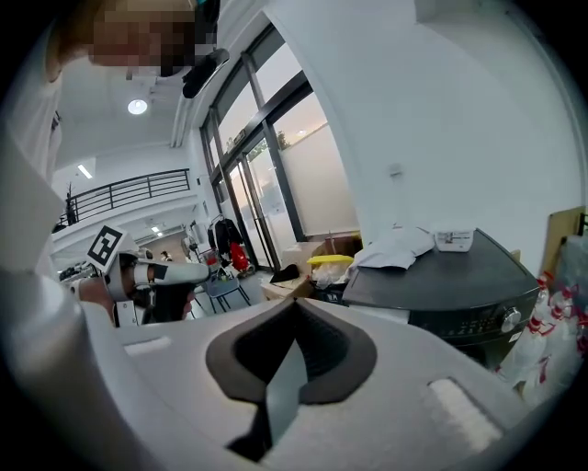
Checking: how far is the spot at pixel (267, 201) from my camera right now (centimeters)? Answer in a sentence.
Looking through the camera, the spot at pixel (267, 201) is about 218.6 centimeters away.

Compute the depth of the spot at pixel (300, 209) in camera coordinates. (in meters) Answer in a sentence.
The z-distance from the camera to the spot at pixel (300, 209) is 1.843 meters.

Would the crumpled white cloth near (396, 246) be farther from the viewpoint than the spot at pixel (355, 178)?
No

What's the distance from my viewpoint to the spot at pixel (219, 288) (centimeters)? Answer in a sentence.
The camera is separated from the spot at pixel (219, 288) by 162.3 centimeters.

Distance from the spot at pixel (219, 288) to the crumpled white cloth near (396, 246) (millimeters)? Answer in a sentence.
The straight-line distance between the crumpled white cloth near (396, 246) and the spot at pixel (219, 288) is 1922 millimeters.

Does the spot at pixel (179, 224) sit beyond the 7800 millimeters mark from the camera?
No

